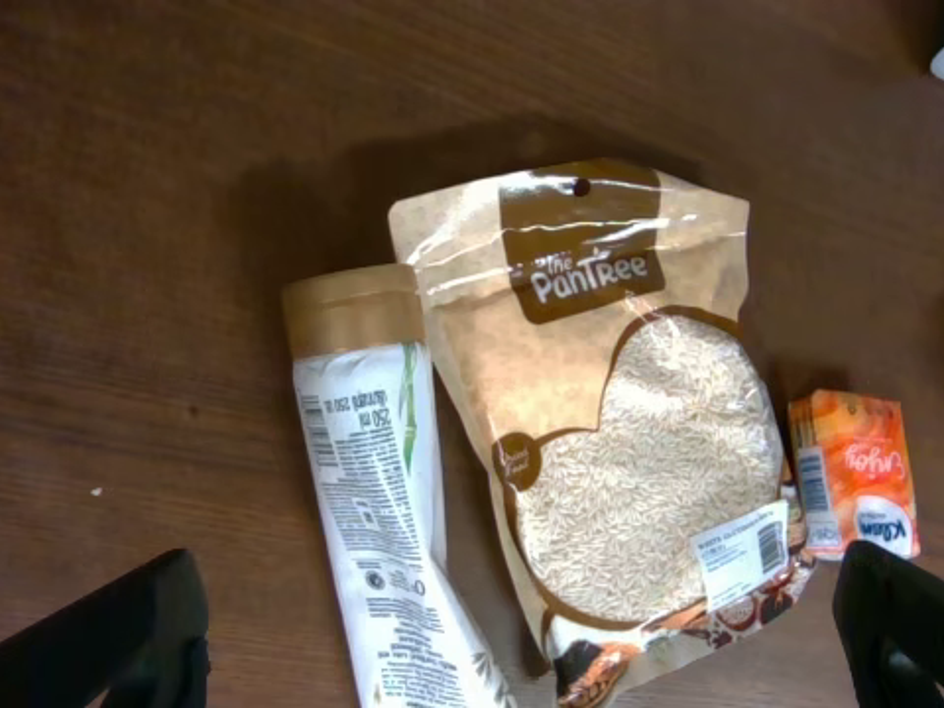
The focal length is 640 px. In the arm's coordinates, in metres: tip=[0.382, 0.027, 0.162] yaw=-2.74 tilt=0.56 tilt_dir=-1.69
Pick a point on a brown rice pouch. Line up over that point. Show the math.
Brown rice pouch: at (622, 453)
Going straight down, the gripper lands at: (409, 465)
Error right in the image ~ 0.094 m
Error up in the image ~ -0.003 m
Image right, in the arm's axes = (cos(yaw), sin(yaw)) = (cos(-2.74), sin(-2.74)) = (-0.920, -0.391)
Image up, in the arm's axes = (-sin(yaw), cos(yaw)) = (0.391, -0.920)
Move = error right * image right + error up * image up = 0.094 * (-0.920, -0.391) + (-0.003) * (0.391, -0.920) = (-0.088, -0.034) m
New position = tip + move = (0.382, 0.027) + (-0.088, -0.034) = (0.294, -0.007) m
Distance to move = sqrt((-0.088)**2 + (-0.034)**2) = 0.094 m
Lined up before the move (within 0.02 m)? 0.094 >= 0.02, so no
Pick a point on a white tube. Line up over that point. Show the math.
White tube: at (376, 531)
Going straight down, the gripper lands at: (409, 465)
Error right in the image ~ -0.010 m
Error up in the image ~ -0.024 m
Image right, in the arm's axes = (cos(yaw), sin(yaw)) = (cos(-2.74), sin(-2.74)) = (-0.920, -0.391)
Image up, in the arm's axes = (-sin(yaw), cos(yaw)) = (0.391, -0.920)
Move = error right * image right + error up * image up = -0.010 * (-0.920, -0.391) + (-0.024) * (0.391, -0.920) = (0.000, 0.026) m
New position = tip + move = (0.382, 0.027) + (0.000, 0.026) = (0.382, 0.053) m
Distance to move = sqrt(0.000**2 + 0.026**2) = 0.026 m
Lined up before the move (within 0.02 m)? 0.026 >= 0.02, so no
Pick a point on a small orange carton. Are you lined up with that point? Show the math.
Small orange carton: at (854, 472)
Going straight down, the gripper lands at: (409, 465)
Error right in the image ~ 0.205 m
Error up in the image ~ -0.013 m
Image right, in the arm's axes = (cos(yaw), sin(yaw)) = (cos(-2.74), sin(-2.74)) = (-0.920, -0.391)
Image up, in the arm's axes = (-sin(yaw), cos(yaw)) = (0.391, -0.920)
Move = error right * image right + error up * image up = 0.205 * (-0.920, -0.391) + (-0.013) * (0.391, -0.920) = (-0.194, -0.068) m
New position = tip + move = (0.382, 0.027) + (-0.194, -0.068) = (0.188, -0.041) m
Distance to move = sqrt((-0.194)**2 + (-0.068)**2) = 0.206 m
Lined up (within 0.02 m)? 0.206 >= 0.02, so no
